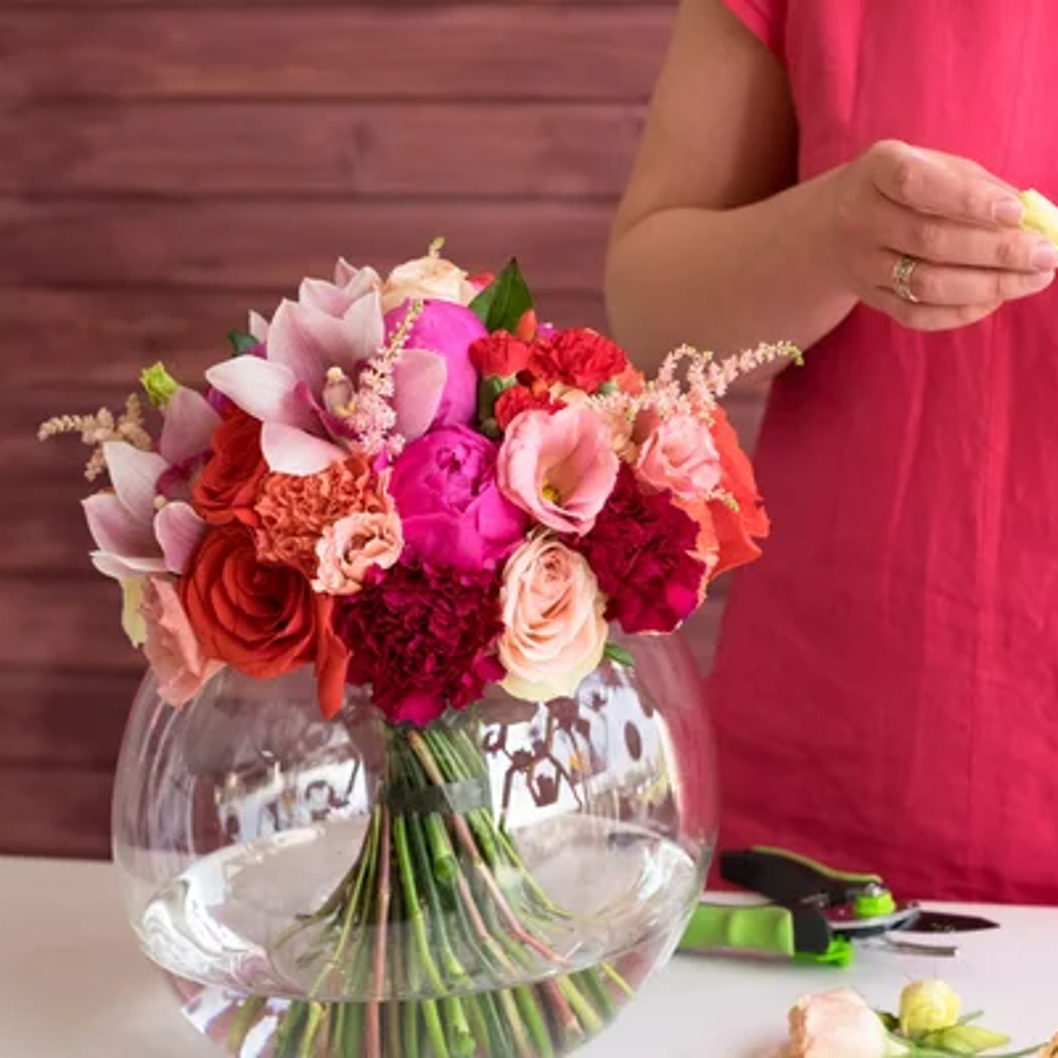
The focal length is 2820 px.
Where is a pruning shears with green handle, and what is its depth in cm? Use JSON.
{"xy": [813, 913], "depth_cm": 141.8}
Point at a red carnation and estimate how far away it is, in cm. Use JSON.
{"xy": [421, 638], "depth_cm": 119.2}
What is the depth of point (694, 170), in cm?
177.9
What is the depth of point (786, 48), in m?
1.721
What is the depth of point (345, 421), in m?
1.212
